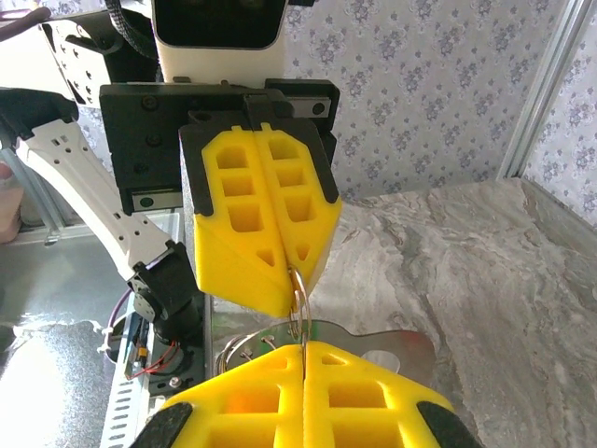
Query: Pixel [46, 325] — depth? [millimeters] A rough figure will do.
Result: From where the picture was taken, pixel [46, 325] is about 543 millimeters away.
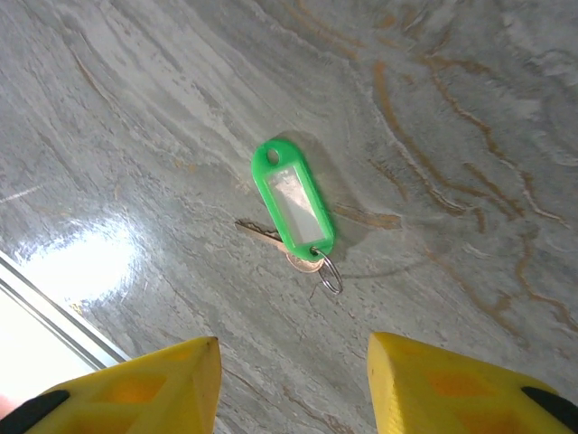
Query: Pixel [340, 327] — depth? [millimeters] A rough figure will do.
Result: From where the picture was taken, pixel [340, 327] is about 151 millimeters away.
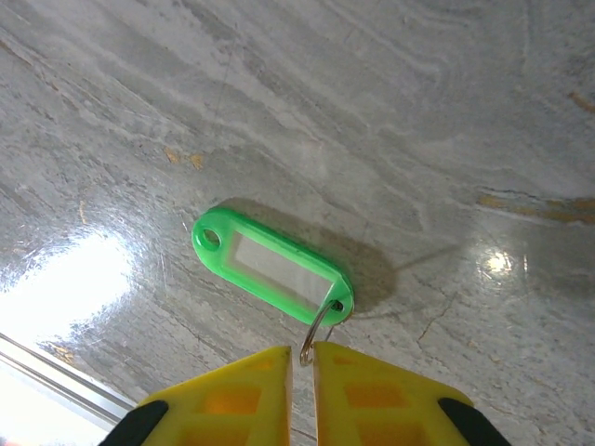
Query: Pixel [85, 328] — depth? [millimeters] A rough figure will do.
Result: From where the picture was taken, pixel [85, 328] is about 169 millimeters away.
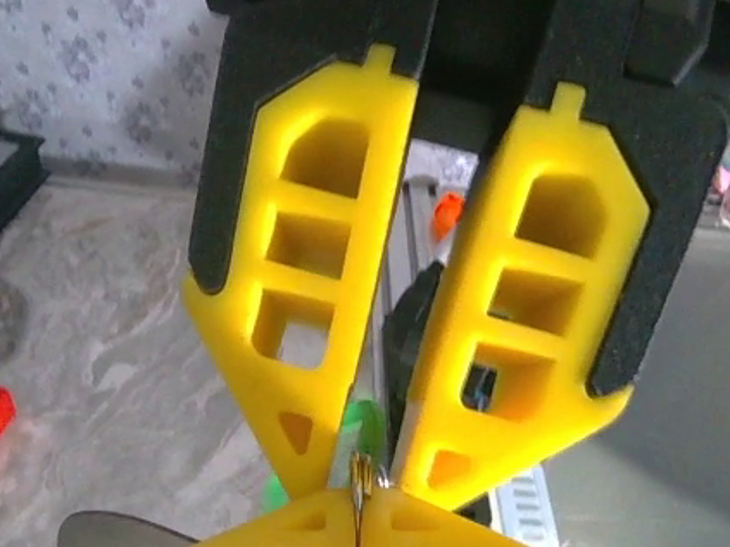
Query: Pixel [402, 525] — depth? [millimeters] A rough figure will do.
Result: From where the picture was taken, pixel [402, 525] is about 80 millimeters away.
